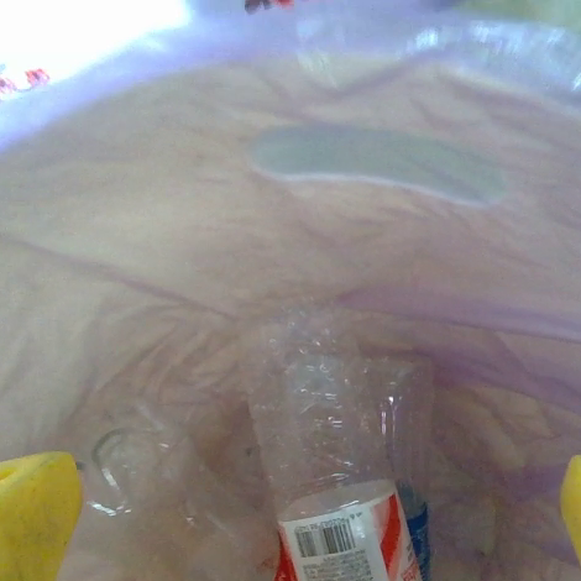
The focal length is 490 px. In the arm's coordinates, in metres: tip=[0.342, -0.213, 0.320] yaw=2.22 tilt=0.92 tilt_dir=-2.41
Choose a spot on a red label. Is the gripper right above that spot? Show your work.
Red label: pixel (336, 532)
Spot straight below the gripper: (351, 484)
Gap right in the picture ≈ -0.006 m
Gap up in the picture ≈ -0.022 m
Picture right, in the arm's axes = (cos(yaw), sin(yaw)) = (cos(2.22), sin(2.22)) = (-0.605, 0.797)
Picture up, in the arm's axes = (-sin(yaw), cos(yaw)) = (-0.797, -0.605)
Move = gap right × picture right + gap up × picture up = -0.006 × (-0.605, 0.797) + (-0.022) × (-0.797, -0.605) = (0.021, 0.009) m
New position = tip + move = (0.342, -0.213) + (0.021, 0.009) = (0.363, -0.204) m
Distance to move = √(0.021² + 0.009²) = 0.023 m
Lined up (within 0.02 m)? 0.023 ≥ 0.02, so no
